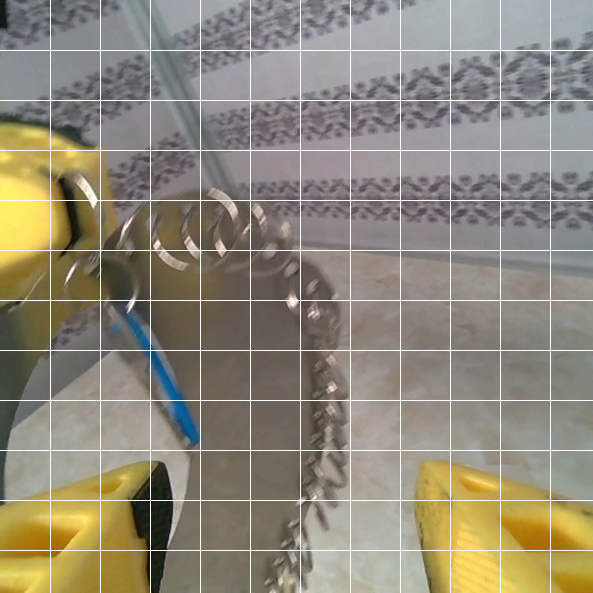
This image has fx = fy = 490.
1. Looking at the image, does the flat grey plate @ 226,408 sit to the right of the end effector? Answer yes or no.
No.
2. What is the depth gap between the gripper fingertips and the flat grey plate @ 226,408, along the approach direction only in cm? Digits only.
4.6
